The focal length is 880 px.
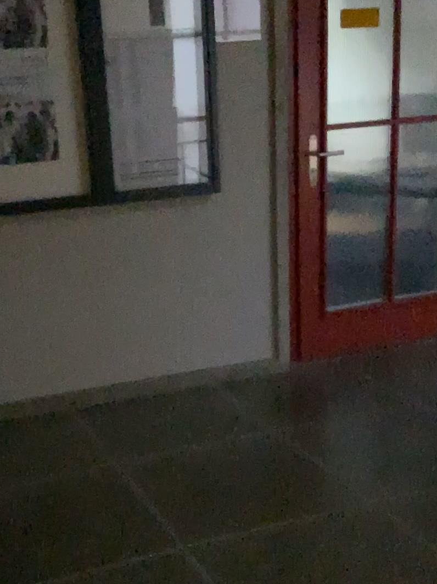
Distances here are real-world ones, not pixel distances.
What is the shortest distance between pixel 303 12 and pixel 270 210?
87cm

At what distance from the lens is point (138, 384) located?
13.1 ft

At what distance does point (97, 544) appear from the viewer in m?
2.69

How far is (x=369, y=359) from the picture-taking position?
435cm

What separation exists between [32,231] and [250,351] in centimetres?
119

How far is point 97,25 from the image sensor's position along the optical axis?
3.61 meters

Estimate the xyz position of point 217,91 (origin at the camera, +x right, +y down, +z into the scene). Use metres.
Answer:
(-0.01, -0.86, 3.89)

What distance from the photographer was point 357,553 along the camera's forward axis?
102 inches

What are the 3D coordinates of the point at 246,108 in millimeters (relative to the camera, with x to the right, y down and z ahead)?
(118, -804, 3945)

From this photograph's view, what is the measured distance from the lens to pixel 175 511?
2887mm

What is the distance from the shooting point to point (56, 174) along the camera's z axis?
3.67m

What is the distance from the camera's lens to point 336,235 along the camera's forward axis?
4.39 m

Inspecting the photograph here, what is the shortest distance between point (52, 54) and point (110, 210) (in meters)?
0.67

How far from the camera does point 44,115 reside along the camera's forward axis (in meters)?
3.59

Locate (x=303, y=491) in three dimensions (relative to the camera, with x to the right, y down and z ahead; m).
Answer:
(0.29, 0.68, 3.00)

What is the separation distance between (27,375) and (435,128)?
234 cm

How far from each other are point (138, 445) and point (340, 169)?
1.73m
